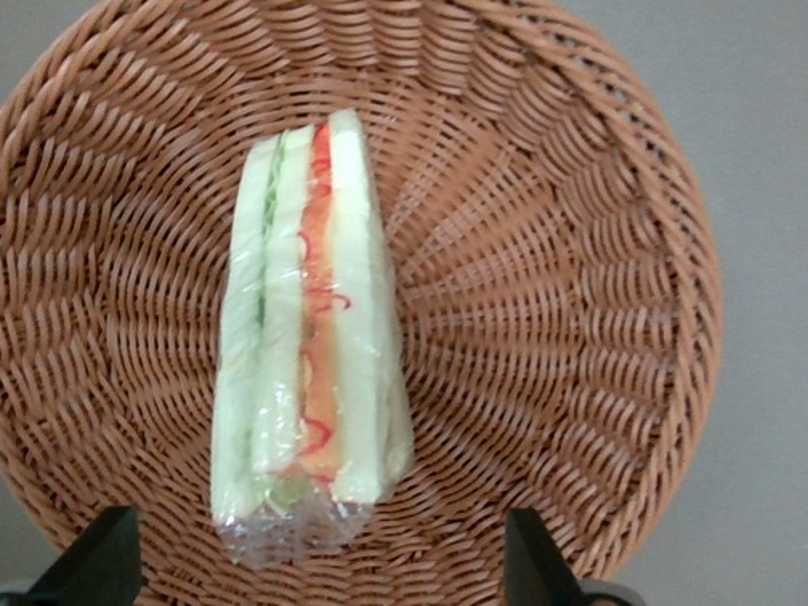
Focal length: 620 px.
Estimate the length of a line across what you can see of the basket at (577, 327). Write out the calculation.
Real size ≈ 28.9 cm
Edge pixels: (28, 508), (647, 93)
Size in pixels = √((647 − 28)² + (508 − 93)²) = 745 px
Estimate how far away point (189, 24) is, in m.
0.23
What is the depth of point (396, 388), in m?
0.20
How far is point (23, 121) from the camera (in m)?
0.23
